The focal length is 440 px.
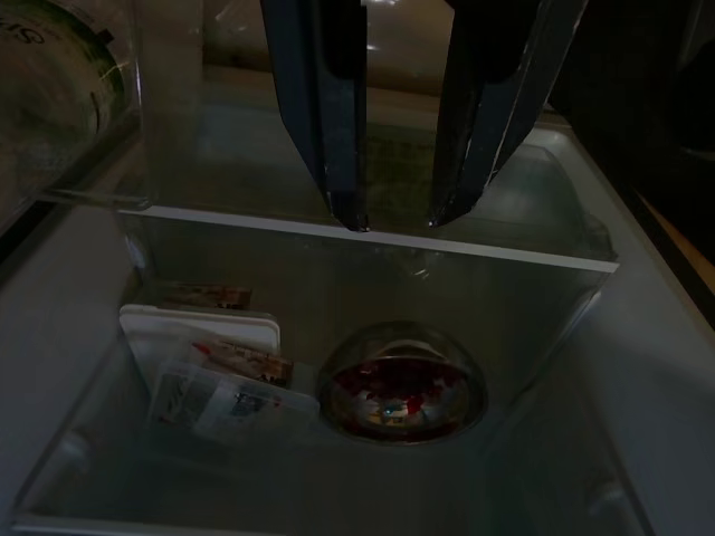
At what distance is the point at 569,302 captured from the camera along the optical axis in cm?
46.8

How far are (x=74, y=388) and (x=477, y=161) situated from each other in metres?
0.381

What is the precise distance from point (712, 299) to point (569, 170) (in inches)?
8.99

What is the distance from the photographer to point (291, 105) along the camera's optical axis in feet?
0.234

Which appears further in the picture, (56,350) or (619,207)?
(619,207)

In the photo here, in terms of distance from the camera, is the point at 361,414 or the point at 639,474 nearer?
the point at 639,474

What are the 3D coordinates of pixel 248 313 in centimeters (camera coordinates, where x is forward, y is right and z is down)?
(40.8, -10.1, 2.9)

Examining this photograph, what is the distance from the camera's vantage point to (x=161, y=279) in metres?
0.430

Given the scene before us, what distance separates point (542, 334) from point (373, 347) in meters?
0.217

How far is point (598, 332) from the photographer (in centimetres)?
43.3

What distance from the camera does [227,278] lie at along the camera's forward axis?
1.459 ft

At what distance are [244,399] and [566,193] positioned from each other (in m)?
0.419

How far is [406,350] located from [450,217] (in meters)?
0.333

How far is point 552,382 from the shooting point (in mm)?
498

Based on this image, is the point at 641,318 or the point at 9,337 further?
the point at 641,318

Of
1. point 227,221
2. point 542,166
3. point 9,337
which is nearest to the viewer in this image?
point 9,337

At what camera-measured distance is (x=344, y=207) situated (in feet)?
0.295

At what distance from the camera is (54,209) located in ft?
1.031

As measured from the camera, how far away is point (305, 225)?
1.248 ft

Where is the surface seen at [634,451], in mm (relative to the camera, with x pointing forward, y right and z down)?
(367, 231, 142)

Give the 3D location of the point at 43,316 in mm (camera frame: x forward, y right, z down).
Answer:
(305, -220, 24)

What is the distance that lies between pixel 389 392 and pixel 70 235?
1.106 feet

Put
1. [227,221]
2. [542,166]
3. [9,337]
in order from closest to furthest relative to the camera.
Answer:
[9,337]
[227,221]
[542,166]
